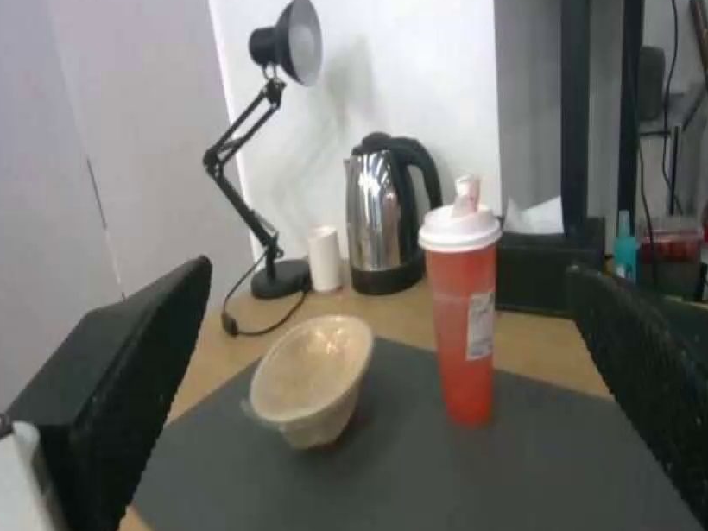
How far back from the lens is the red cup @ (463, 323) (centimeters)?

46.0 centimeters.

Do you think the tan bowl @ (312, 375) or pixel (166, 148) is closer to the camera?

The tan bowl @ (312, 375).

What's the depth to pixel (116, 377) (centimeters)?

7.7 centimeters.

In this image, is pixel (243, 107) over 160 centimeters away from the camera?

Nope.

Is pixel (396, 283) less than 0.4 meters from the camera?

Nope.

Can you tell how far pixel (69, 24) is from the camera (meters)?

1.060 meters.

